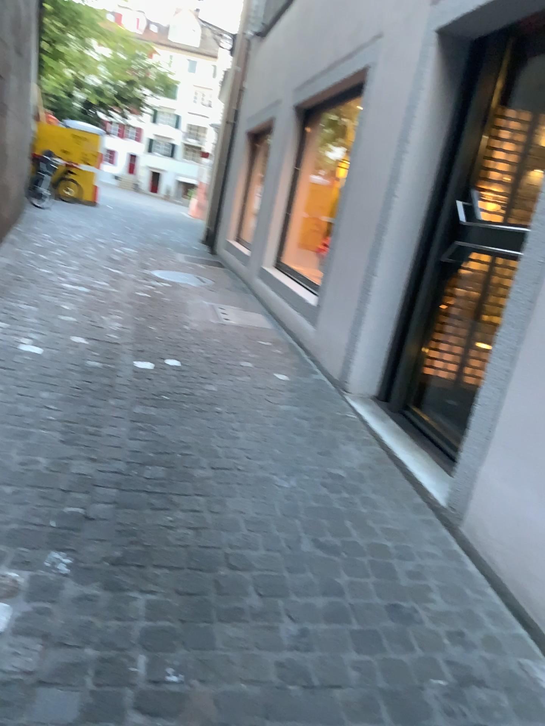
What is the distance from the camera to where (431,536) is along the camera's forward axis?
2.31m

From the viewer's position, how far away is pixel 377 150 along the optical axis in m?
3.83

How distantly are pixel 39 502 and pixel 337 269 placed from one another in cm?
282

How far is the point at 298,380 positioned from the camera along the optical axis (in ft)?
13.0

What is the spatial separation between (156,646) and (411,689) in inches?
26.3

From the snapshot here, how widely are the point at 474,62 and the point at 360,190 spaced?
112 centimetres

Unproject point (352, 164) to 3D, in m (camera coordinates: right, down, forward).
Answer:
(0.60, -1.42, 4.47)

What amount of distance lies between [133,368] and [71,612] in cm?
212

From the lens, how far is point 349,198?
4.38 metres

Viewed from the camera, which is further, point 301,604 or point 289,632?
point 301,604

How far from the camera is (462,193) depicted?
3.25 m

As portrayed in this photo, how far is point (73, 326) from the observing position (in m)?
4.22

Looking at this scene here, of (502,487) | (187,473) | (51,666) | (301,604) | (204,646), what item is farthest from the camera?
(187,473)

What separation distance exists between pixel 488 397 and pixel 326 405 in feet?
4.62

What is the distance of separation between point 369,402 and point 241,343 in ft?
4.56

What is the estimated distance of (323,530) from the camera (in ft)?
7.27

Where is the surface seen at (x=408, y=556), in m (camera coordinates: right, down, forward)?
(0.49, 0.72, 2.14)

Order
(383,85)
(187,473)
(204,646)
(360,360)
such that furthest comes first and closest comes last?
(383,85)
(360,360)
(187,473)
(204,646)

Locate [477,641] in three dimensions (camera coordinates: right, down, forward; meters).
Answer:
(0.60, 0.84, 1.76)

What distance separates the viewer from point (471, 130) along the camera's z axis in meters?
3.20

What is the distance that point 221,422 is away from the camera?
3.03 meters

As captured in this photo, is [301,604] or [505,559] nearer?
[301,604]
